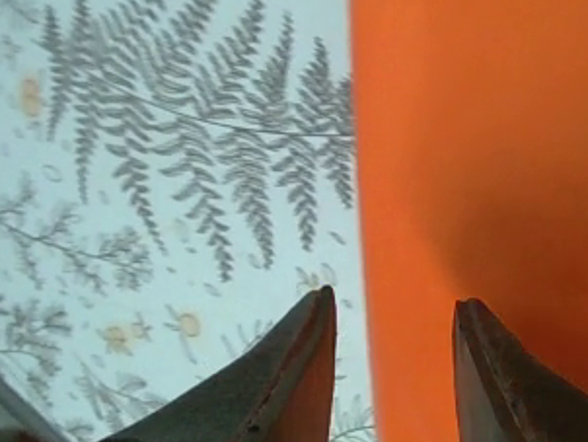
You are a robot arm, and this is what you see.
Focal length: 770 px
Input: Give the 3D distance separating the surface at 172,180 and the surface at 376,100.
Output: 9.5 centimeters
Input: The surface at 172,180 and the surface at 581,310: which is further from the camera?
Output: the surface at 172,180
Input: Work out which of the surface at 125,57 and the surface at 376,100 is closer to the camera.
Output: the surface at 376,100
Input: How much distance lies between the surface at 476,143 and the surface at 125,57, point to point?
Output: 14.1 centimeters
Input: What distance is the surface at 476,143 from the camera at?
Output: 16.9 centimeters
